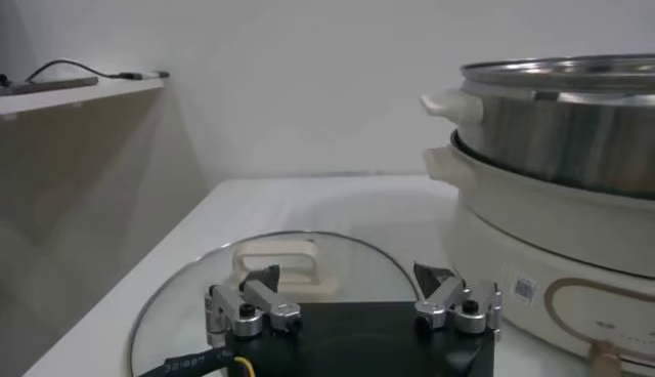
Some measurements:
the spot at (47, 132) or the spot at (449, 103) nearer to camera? spot at (449, 103)
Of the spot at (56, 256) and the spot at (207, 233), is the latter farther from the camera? no
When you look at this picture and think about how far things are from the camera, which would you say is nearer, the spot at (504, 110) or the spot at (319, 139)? spot at (504, 110)
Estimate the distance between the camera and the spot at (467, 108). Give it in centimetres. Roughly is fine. 29
